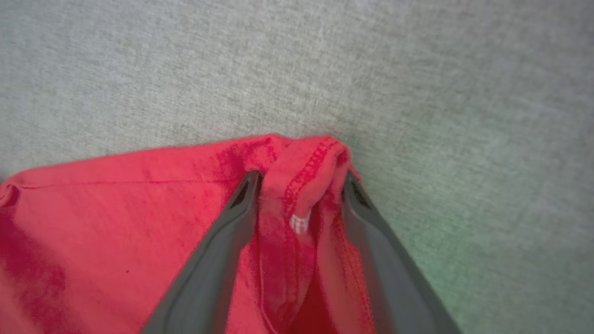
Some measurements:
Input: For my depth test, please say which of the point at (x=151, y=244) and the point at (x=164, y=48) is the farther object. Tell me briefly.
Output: Looks like the point at (x=151, y=244).
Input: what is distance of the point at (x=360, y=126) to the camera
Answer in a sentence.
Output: Its depth is about 8.2 cm.
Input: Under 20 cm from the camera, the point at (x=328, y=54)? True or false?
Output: true
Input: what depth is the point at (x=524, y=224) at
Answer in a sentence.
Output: Its depth is about 7.8 cm.
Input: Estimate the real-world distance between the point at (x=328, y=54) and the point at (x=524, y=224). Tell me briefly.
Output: Just about 9.3 cm.
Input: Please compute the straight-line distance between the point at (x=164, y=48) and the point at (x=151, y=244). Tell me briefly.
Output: approx 9.4 cm
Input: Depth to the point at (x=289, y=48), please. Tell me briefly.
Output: About 8.1 cm from the camera.
